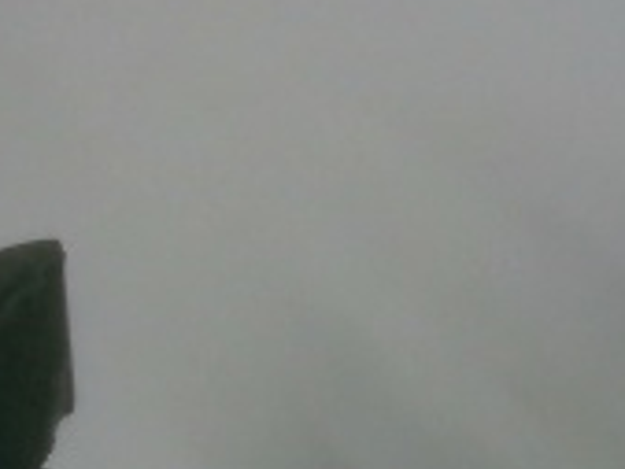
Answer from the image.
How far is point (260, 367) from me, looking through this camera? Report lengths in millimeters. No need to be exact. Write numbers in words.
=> One hundred ninety-two millimetres.
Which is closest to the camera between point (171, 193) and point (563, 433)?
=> Point (563, 433).
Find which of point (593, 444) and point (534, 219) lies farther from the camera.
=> Point (534, 219).
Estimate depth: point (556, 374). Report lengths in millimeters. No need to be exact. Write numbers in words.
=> One hundred ninety-one millimetres.
